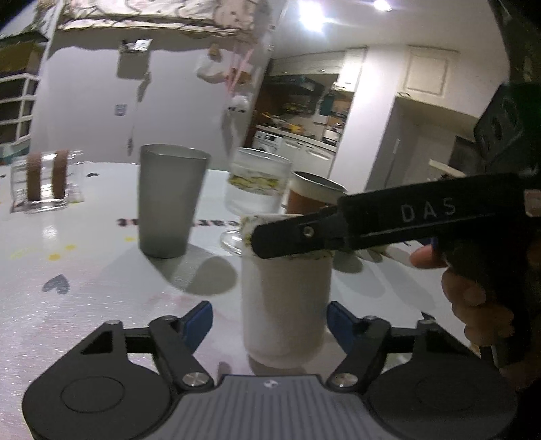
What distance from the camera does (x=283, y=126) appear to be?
9.460 feet

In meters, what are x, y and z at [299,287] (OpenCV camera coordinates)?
(0.015, 0.021, 0.131)

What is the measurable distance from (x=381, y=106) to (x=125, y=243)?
2.04 metres

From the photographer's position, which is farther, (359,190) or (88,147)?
(359,190)

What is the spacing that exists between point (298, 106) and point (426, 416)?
3.70 meters

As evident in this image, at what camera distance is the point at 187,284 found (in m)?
0.23

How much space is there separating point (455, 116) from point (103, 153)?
2.11m

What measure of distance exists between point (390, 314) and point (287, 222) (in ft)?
0.78

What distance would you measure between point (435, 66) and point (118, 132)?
2024mm

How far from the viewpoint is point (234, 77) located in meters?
1.04

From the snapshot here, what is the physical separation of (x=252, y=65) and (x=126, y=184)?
1.04 m

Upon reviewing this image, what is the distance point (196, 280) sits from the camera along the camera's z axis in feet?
0.80

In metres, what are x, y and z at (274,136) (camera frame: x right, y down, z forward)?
(0.052, -1.326, 2.844)

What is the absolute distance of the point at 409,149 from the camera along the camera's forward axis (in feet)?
6.20

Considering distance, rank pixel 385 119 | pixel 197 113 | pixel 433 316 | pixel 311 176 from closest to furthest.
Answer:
pixel 433 316 < pixel 311 176 < pixel 197 113 < pixel 385 119

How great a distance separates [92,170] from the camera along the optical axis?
0.45 meters

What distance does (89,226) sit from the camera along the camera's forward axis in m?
0.26

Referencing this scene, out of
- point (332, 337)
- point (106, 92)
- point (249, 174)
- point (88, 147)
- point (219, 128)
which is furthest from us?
point (219, 128)

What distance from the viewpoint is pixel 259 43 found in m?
0.99

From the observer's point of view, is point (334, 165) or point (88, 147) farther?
point (334, 165)

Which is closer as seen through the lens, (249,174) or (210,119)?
(249,174)

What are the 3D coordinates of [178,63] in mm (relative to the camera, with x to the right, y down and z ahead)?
(-424, -856, 889)

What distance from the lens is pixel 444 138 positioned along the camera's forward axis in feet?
5.26
